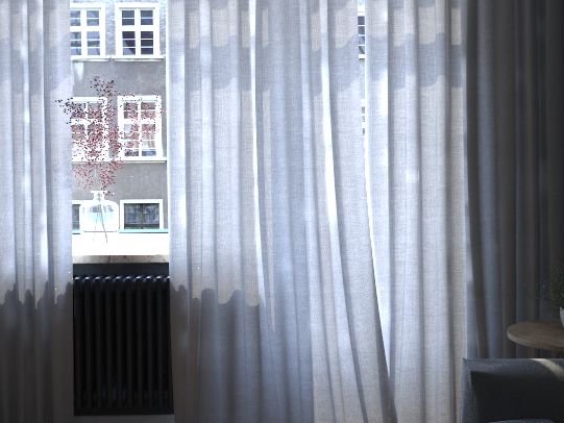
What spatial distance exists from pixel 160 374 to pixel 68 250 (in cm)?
69

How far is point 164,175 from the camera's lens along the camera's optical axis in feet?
15.0

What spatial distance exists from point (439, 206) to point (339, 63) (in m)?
0.78

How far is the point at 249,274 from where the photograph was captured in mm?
4121

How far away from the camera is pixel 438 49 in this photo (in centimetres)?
407

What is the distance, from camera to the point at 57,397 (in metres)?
4.22

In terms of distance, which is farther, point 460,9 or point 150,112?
point 150,112

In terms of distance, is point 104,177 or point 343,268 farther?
point 104,177

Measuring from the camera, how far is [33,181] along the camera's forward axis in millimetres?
4138

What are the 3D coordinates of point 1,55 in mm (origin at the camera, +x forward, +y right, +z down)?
(4164, -1247, -696)

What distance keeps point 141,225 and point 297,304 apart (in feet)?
3.14

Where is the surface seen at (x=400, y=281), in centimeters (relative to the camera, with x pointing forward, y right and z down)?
(410, 53, 31)

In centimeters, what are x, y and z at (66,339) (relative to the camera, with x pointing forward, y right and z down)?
(424, -96, 57)

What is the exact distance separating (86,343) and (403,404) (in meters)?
1.46

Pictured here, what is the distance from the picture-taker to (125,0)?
4.51 meters

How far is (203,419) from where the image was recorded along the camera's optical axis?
4.23 metres

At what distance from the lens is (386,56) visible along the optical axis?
4.08 metres

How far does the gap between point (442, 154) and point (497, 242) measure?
46 cm

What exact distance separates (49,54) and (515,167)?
2.12m

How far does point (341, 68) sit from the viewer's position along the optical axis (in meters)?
4.04
